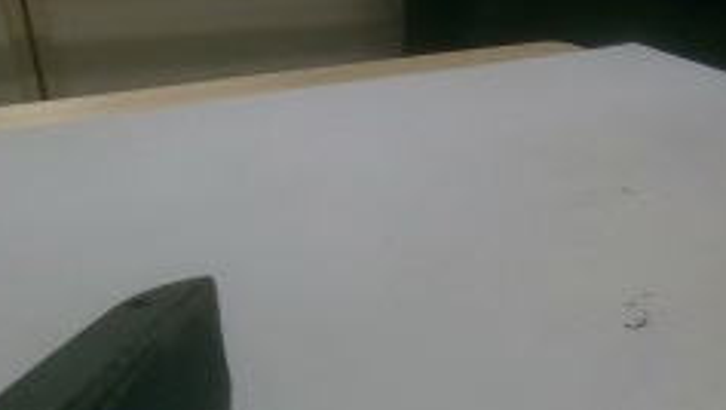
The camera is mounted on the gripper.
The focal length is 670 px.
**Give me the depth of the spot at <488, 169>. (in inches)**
14.9

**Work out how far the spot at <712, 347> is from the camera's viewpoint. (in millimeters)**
236

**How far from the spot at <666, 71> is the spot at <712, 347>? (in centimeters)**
43.8

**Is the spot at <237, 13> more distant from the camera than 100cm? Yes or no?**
Yes

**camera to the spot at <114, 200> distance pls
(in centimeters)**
32.8

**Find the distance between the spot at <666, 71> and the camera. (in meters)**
0.605

